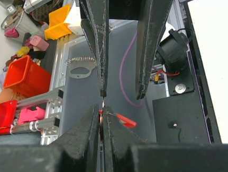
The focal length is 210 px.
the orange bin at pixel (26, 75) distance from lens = 187.0 centimetres
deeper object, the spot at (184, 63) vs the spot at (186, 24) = The spot at (186, 24)
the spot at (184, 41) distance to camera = 53.2 centimetres
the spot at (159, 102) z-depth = 62.4 centimetres
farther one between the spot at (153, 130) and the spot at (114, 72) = The spot at (114, 72)
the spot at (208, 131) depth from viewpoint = 52.9 centimetres
